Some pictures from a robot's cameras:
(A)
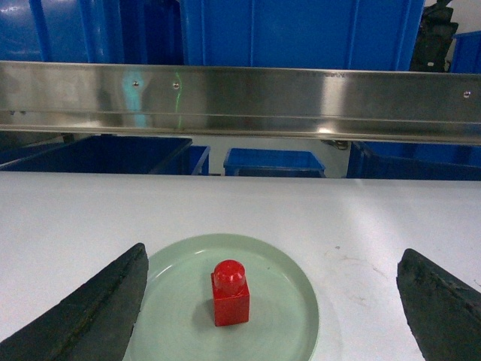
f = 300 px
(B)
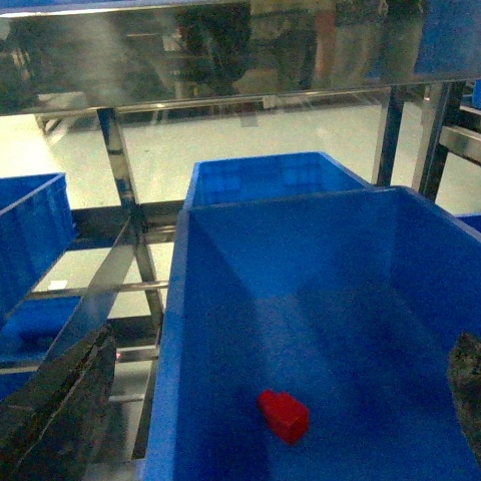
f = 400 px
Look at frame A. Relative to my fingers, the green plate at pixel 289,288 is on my right.
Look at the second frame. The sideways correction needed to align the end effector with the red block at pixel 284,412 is 3.1 centimetres right.
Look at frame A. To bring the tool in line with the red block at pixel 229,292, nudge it left.
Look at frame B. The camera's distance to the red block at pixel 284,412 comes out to 41.5 centimetres.
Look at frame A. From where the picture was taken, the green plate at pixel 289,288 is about 30.3 centimetres away.
